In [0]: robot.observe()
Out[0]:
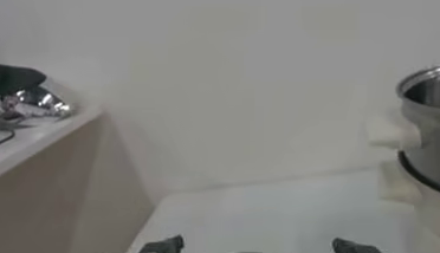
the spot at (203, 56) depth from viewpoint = 0.721 metres.
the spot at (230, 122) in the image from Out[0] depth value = 0.749 metres.
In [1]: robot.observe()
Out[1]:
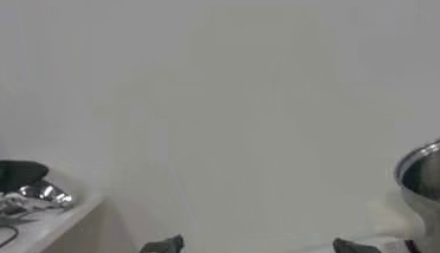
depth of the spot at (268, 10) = 0.685 metres.
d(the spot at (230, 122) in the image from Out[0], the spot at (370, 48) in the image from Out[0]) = 0.287 metres.
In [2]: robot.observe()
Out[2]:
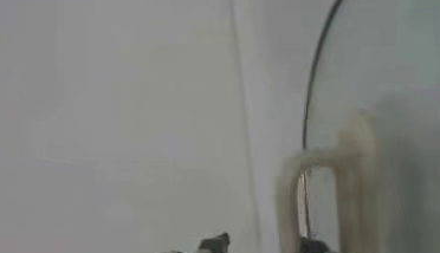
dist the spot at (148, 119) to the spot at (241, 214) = 0.191 metres.
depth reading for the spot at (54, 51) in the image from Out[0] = 0.758 metres.
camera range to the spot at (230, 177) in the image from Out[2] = 0.565 metres.
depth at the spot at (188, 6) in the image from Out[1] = 0.701 metres.
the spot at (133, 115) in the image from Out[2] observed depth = 0.558 metres.
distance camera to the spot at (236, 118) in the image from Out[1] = 0.718 metres.
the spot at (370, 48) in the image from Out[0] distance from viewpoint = 0.675 metres.
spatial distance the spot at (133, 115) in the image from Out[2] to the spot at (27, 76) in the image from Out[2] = 0.148 metres.
